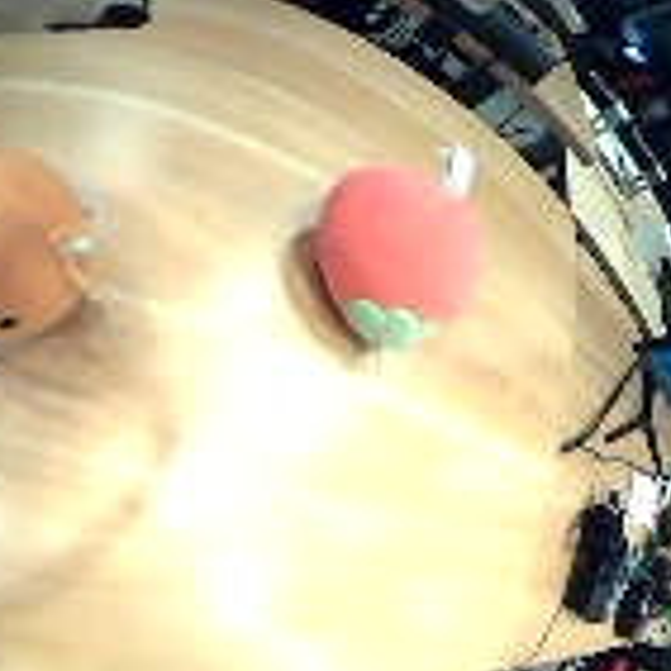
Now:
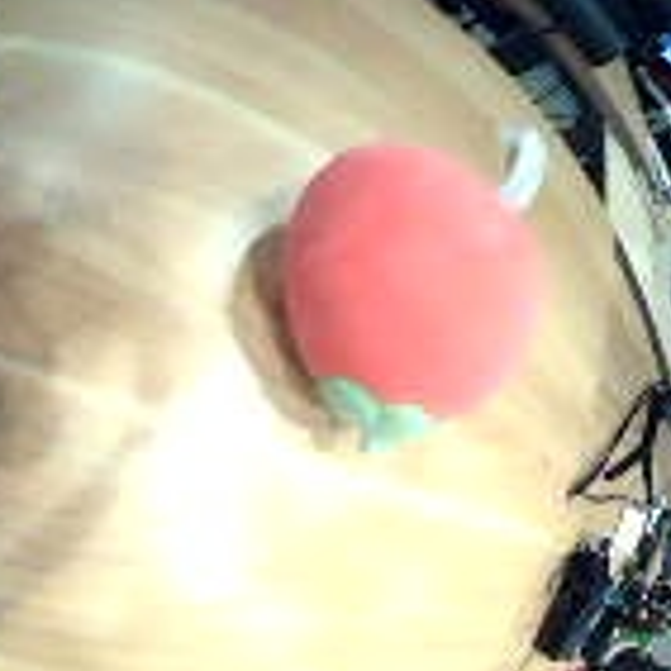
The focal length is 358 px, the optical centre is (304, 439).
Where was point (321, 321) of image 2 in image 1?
[344, 264]
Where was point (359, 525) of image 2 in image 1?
[383, 432]
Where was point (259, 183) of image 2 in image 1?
[287, 199]
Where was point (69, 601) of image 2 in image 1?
[166, 481]
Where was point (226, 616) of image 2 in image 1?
[287, 500]
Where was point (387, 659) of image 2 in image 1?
[421, 567]
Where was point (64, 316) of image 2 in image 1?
[177, 275]
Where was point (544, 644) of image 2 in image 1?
[573, 602]
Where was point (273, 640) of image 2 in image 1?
[324, 528]
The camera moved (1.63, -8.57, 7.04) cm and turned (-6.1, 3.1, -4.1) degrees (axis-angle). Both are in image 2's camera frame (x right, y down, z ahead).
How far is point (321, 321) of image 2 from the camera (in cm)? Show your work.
Match in image 1: (344, 264)
Lens distortion: too large to triangulate
Depth ≈ 12.7 cm
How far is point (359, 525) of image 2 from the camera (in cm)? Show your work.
Match in image 1: (383, 432)
Lens distortion: small
Corrected for the turn = (383, 432) rotated by (6.1, -3.1, 4.1) degrees = (365, 399)
Parallax in y = 399 - 525 = -126 px
Pixels from centre = 399 - 439 = -40 px
Depth = (focal length * move down - pixels from centre * move ahead) / parallax = (358 * (-8.57) - (-40) * 7.04) / (-126) = (-3068.06 - (-281.6)) / (-126) = -2786.46 / (-126) = 22.1 cm
